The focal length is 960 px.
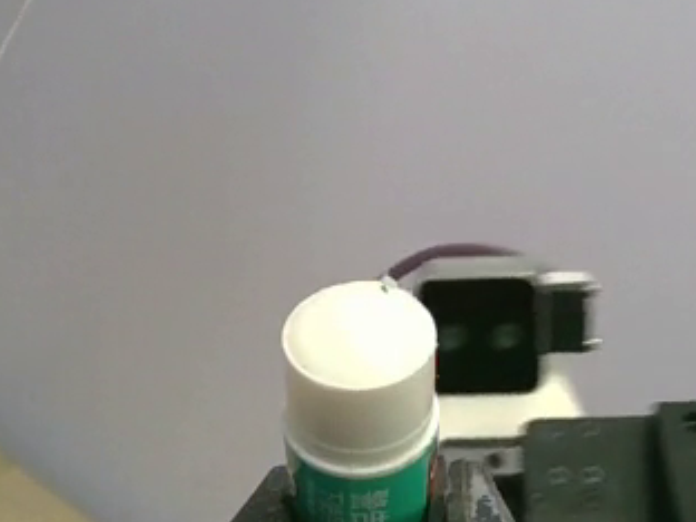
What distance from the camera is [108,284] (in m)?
0.838

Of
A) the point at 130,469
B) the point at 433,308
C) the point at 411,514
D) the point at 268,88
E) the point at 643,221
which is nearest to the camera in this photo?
the point at 411,514

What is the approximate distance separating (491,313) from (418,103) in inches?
17.81

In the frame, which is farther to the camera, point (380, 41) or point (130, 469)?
point (130, 469)

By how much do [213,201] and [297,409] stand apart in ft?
2.307

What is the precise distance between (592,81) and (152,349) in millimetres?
426

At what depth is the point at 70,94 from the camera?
0.821 meters

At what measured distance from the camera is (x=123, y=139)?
0.814 metres

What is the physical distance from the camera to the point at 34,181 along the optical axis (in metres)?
0.842

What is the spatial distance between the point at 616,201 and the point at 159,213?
37.2 cm

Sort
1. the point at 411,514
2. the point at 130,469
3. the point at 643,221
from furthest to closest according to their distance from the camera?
the point at 130,469 > the point at 643,221 > the point at 411,514

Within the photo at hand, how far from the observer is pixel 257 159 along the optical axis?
0.786 m

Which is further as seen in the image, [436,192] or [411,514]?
[436,192]

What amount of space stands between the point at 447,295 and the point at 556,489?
0.239 ft

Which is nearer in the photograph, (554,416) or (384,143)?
(554,416)

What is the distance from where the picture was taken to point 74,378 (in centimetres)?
86.0

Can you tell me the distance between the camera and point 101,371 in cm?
85.2

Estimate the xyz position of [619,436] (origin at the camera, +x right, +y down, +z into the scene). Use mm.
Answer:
(83, 53, 284)

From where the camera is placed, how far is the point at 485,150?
2.415 feet

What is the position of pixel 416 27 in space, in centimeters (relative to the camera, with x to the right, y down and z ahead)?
(5.3, -17.5, 73.5)

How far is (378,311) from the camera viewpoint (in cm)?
11.1

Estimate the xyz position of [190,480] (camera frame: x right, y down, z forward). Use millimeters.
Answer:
(-136, 193, 846)

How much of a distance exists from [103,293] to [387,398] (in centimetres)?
76.6
